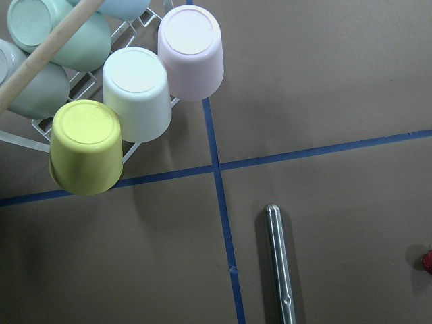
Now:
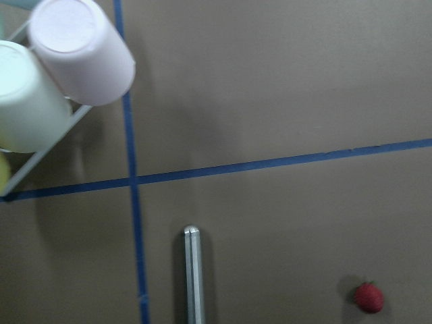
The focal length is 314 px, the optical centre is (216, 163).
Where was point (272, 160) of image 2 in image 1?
[338, 144]
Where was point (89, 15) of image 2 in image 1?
[208, 23]
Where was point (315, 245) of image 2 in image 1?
[383, 219]
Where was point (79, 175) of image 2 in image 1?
[169, 164]
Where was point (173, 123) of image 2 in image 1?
[248, 116]
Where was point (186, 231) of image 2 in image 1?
[268, 209]
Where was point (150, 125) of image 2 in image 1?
[227, 119]
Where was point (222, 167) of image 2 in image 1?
[294, 152]
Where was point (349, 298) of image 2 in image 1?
[417, 265]
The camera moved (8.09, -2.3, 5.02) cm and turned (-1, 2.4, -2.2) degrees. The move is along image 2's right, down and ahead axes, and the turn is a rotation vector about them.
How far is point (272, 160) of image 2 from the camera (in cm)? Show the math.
Same point in image 1: (338, 144)
Lens distortion: small
Corrected for the turn = (338, 144) rotated by (1, -2.4, 2.2) degrees = (324, 143)
Shift in x = 324 - 272 = 52 px
Pixels from centre = 324 - 216 = 108 px
Depth = (focal length * move right - pixels from centre * move ahead) / shift = (314 * 8.09 - 108 * 5.02) / 52 = (2540.26 - 542.16) / 52 = 1998.1 / 52 = 38.4 cm
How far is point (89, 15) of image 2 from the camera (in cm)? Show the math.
Same point in image 1: (208, 23)
Lens distortion: small
Corrected for the turn = (208, 23) rotated by (1, -2.4, 2.2) degrees = (200, 16)
Shift in x = 200 - 89 = 111 px
Pixels from centre = 200 - 216 = -16 px
Depth = (focal length * move right - pixels from centre * move ahead) / shift = (314 * 8.09 - (-16) * 5.02) / 111 = (2540.26 - (-80.32)) / 111 = 2620.58 / 111 = 23.6 cm
